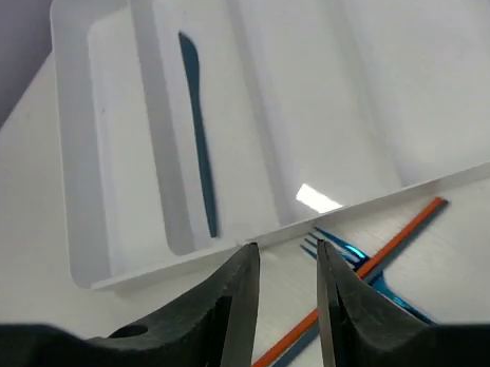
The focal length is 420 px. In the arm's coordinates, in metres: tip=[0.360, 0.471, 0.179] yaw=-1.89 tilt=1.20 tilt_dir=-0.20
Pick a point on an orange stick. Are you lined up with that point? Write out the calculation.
Orange stick: at (268, 359)
Going straight down, the gripper lands at: (358, 289)
Error right in the image ≈ -0.064 m
Error up in the image ≈ -0.045 m
Image right, in the arm's axes = (cos(yaw), sin(yaw)) = (cos(-1.89), sin(-1.89)) = (-0.314, -0.949)
Image up, in the arm's axes = (-sin(yaw), cos(yaw)) = (0.949, -0.314)
Move = error right × image right + error up × image up = -0.064 × (-0.314, -0.949) + (-0.045) × (0.949, -0.314) = (-0.023, 0.075) m
Target = tip + move = (0.360, 0.471) + (-0.023, 0.075) = (0.337, 0.546) m
Length of the move = √((-0.023)² + 0.075²) = 0.078 m
Lined up (within 0.02 m)? 0.078 ≥ 0.02, so no
